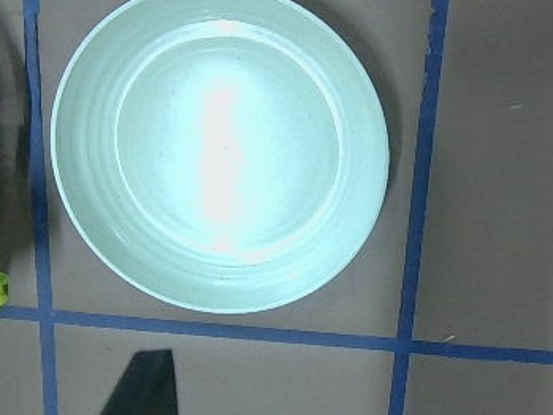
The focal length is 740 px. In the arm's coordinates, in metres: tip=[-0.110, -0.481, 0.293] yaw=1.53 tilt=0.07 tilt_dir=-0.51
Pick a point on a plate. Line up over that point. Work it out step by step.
Plate: at (221, 130)
Where the gripper would land: (390, 115)
Gap right in the image ~ -0.101 m
Gap up in the image ~ -0.008 m
Image right, in the arm's axes = (cos(yaw), sin(yaw)) = (cos(1.53), sin(1.53)) = (0.041, 0.999)
Image up, in the arm's axes = (-sin(yaw), cos(yaw)) = (-0.999, 0.041)
Move = gap right * image right + gap up * image up = -0.101 * (0.041, 0.999) + (-0.008) * (-0.999, 0.041) = (0.004, -0.101) m
New position = tip + move = (-0.110, -0.481) + (0.004, -0.101) = (-0.106, -0.582) m
Length of the move = sqrt(0.004**2 + (-0.101)**2) = 0.101 m
Already lined up (within 0.02 m)? 0.101 >= 0.02, so no
